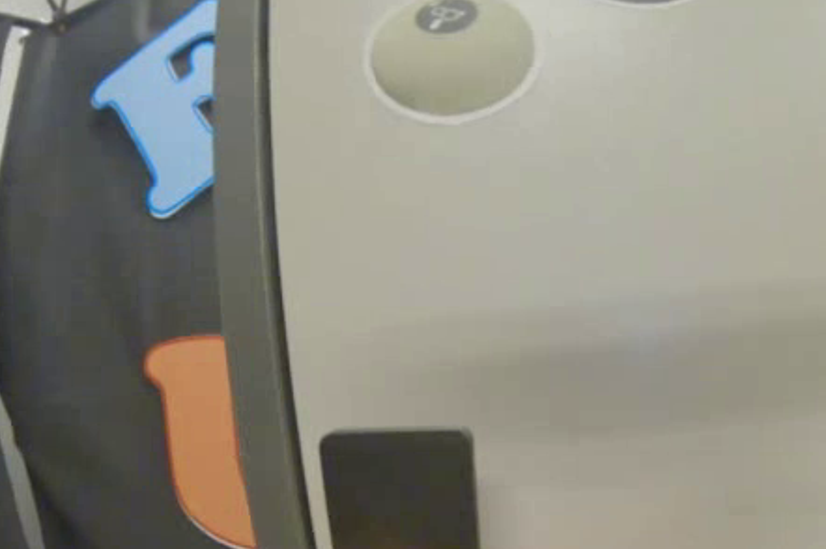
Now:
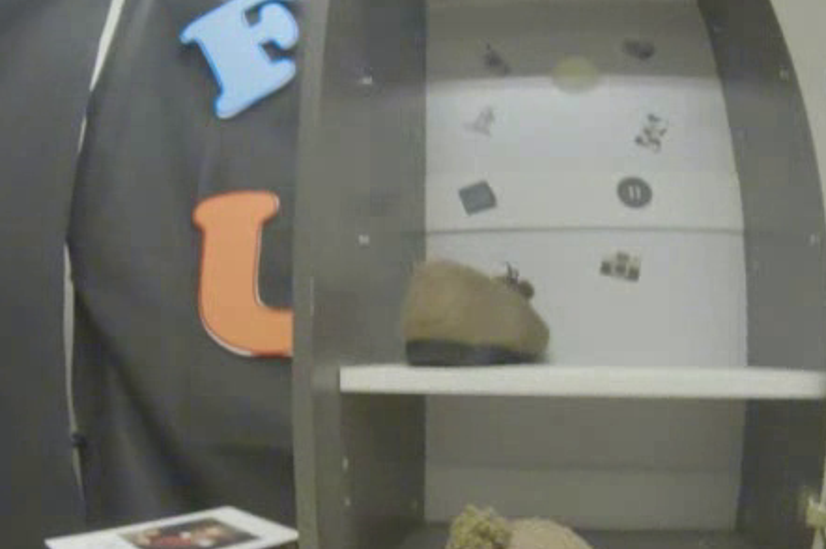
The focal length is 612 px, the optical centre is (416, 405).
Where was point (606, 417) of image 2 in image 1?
out of view
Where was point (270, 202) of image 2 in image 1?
[223, 346]
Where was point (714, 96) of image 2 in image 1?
hidden
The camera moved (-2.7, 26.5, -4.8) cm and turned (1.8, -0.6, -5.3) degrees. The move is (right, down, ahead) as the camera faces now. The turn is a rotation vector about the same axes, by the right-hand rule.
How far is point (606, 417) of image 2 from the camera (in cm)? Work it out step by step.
Match in image 1: out of view, so can't triangulate
Estimated depth ≈ 57.6 cm
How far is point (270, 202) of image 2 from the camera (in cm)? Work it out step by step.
Match in image 1: (223, 346)
Lens distortion: too large to triangulate
Estimated depth ≈ 87.7 cm
